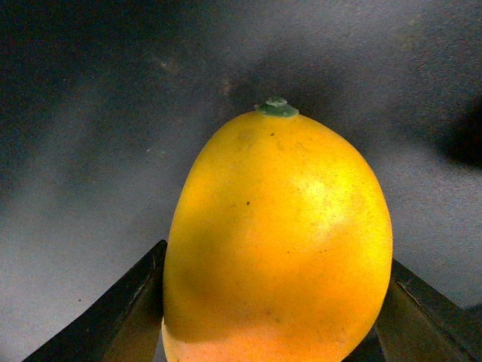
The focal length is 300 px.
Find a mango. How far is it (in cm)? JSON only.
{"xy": [279, 241], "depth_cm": 6.6}
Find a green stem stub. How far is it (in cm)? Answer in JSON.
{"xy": [276, 108], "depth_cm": 7.8}
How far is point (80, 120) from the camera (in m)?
0.120
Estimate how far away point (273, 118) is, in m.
0.074
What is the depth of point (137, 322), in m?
0.070
